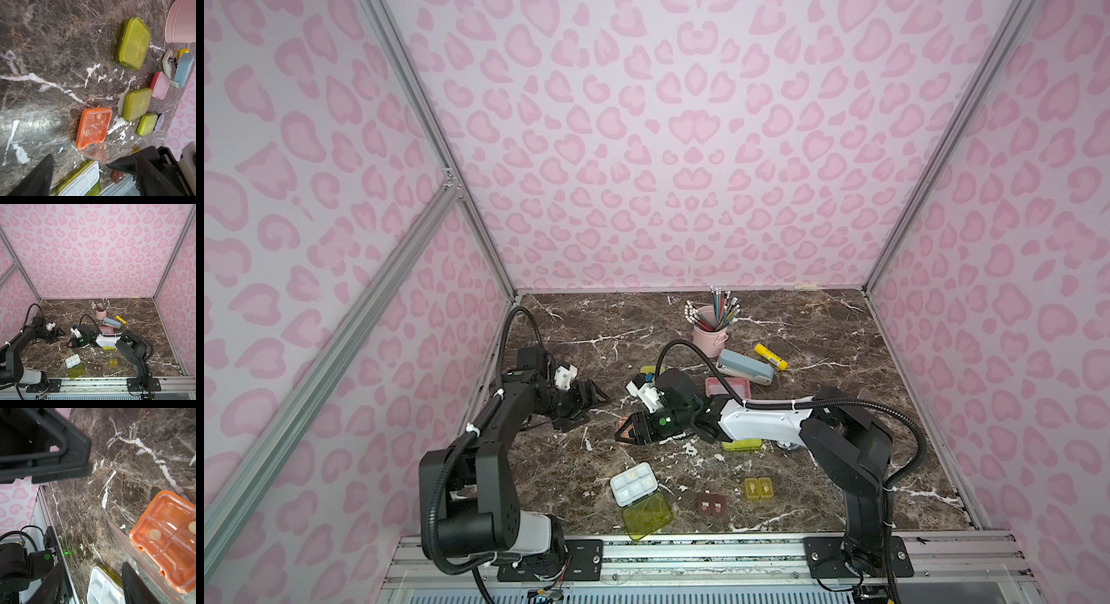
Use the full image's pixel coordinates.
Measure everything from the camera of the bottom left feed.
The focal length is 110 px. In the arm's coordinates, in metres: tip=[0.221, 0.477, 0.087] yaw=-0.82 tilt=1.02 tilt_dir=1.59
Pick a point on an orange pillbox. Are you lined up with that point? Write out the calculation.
Orange pillbox: pixel (189, 542)
Spot straight below the gripper: (139, 552)
Offset right in the picture ≈ 0.053 m
Offset up in the picture ≈ 0.020 m
Picture right, in the arm's axes = (cos(yaw), sin(yaw)) = (cos(-0.82), sin(-0.82)) = (0.682, -0.731)
Picture up, in the arm's axes = (-sin(yaw), cos(yaw)) = (0.731, 0.682)
Move = offset right × picture right + offset up × picture up = 0.053 × (0.682, -0.731) + 0.020 × (0.731, 0.682) = (0.051, -0.025) m
New position = tip + move = (0.221, 0.477) + (0.051, -0.025) = (0.272, 0.452) m
Length of the move = √(0.051² + (-0.025)²) = 0.057 m
Lined up (within 0.02 m)? 0.057 ≥ 0.02, so no
